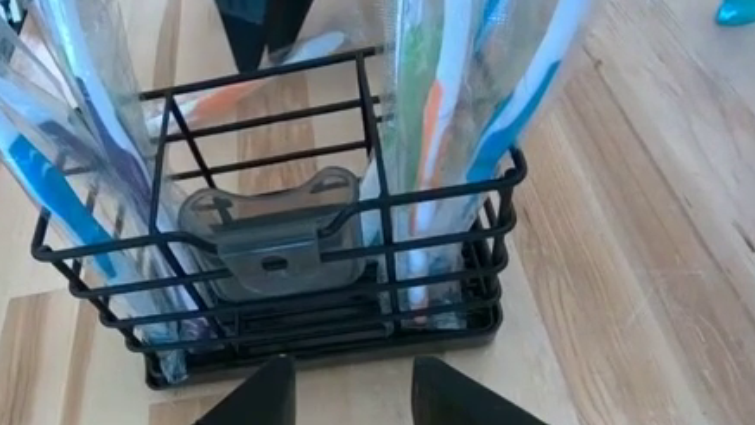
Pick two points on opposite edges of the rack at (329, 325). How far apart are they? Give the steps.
Real size ≈ 14.8 cm
Edge pixels: (31, 250), (517, 184)
Size in pixels = √((517 − 31)² + (250 − 184)²) = 490 px
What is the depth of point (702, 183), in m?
0.260
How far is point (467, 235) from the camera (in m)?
0.181
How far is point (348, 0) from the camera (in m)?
0.398
